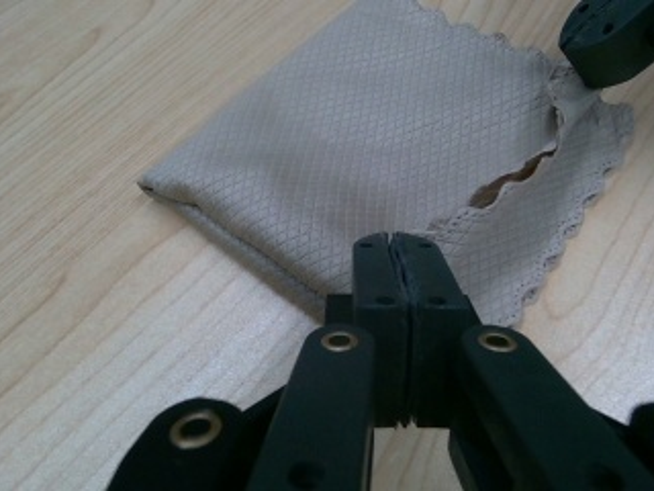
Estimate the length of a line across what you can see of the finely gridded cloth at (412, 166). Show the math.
Real span: about 12.1 cm
Edges: (267, 73), (556, 259)
Apparent span = sqrt((556 - 267)^2 + (259 - 73)^2) = 344 px
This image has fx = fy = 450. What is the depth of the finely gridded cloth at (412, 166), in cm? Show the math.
Distance from the camera = focal length * real span / apparent span = 450 * 12.1 / 344 = 15.8 cm
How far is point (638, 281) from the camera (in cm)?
13.1
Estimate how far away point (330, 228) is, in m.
0.123
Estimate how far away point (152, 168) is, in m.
0.150
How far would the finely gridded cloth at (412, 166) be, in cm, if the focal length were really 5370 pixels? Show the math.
Distance from the camera = focal length * real span / apparent span = 5370 * 12.1 / 344 = 188.9 cm
